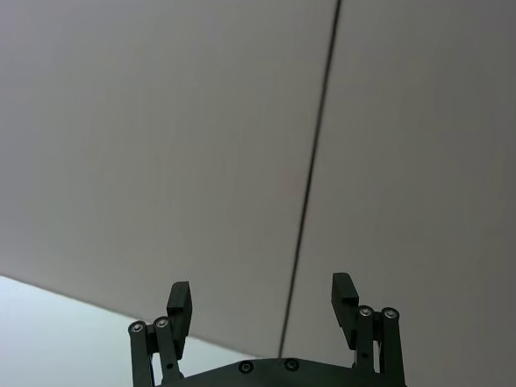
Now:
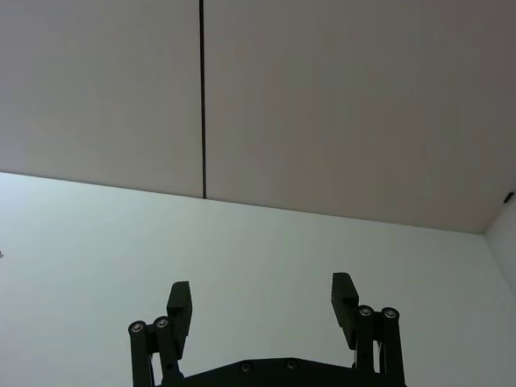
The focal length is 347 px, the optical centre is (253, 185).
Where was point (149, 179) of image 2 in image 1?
[224, 336]
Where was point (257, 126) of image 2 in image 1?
hidden
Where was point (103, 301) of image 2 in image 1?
out of view
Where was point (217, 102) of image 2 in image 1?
[312, 276]
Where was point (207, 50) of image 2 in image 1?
[311, 229]
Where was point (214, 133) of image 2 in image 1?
[303, 305]
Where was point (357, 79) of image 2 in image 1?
[474, 279]
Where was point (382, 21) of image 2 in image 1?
[506, 228]
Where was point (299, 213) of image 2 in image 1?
out of view
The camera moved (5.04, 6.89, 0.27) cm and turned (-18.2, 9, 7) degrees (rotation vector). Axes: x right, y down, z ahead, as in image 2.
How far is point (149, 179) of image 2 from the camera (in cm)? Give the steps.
In image 1: (224, 336)
Lens distortion: small
Without the rotation = (224, 336) rotated by (18.2, -9, -7) degrees = (184, 225)
Disparity in y = 225 - 179 = 46 px
Pixels from centre = 225 - 185 = 40 px
Depth = (focal length × move down - pixels from centre × move ahead) / disparity = (347 × 6.89 - 40 × 0.27) / 46 = (2390.83 - 10.8) / 46 = 2380.03 / 46 = 51.7 cm
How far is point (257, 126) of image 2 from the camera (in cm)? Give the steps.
In image 1: hidden, so can't triangulate
Depth ≈ 42.6 cm
